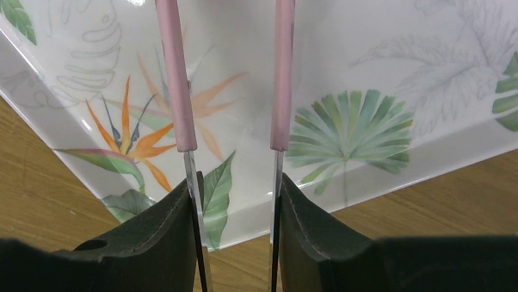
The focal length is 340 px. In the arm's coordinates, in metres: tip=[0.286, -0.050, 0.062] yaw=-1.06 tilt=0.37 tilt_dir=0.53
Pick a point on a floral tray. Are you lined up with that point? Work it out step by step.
Floral tray: pixel (387, 39)
Spot straight below the gripper: (241, 133)
Gap right in the picture ≈ 0.071 m
Gap up in the picture ≈ 0.052 m
Picture right, in the arm's axes = (cos(yaw), sin(yaw)) = (cos(-1.06), sin(-1.06)) = (0.489, -0.872)
Picture up, in the arm's axes = (-sin(yaw), cos(yaw)) = (0.872, 0.489)
Move = gap right × picture right + gap up × picture up = 0.071 × (0.489, -0.872) + 0.052 × (0.872, 0.489) = (0.080, -0.036) m
New position = tip + move = (0.286, -0.050) + (0.080, -0.036) = (0.366, -0.086) m
Distance to move = √(0.080² + (-0.036)²) = 0.088 m
Lined up (within 0.02 m)? 0.088 ≥ 0.02, so no
